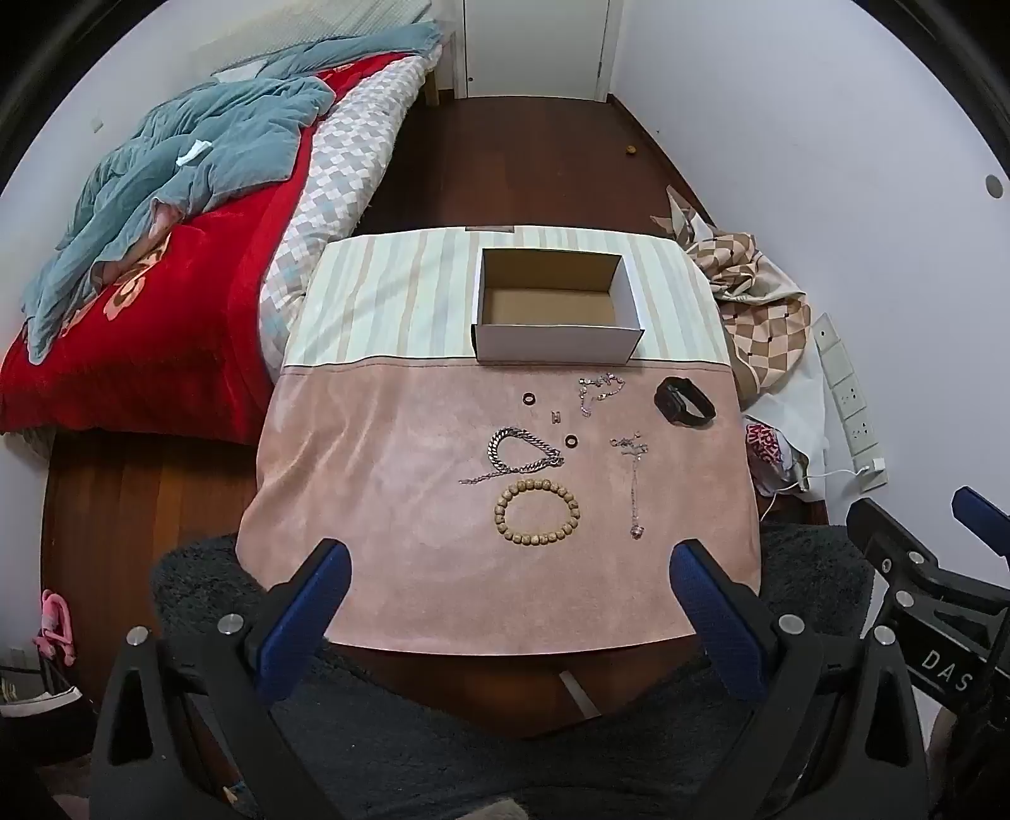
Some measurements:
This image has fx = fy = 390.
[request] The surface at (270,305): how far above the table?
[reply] ~1.9 centimetres
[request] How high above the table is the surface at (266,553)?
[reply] ~0.0 centimetres
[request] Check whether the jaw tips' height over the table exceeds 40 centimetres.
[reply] no
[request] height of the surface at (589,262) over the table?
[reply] ~5.4 centimetres
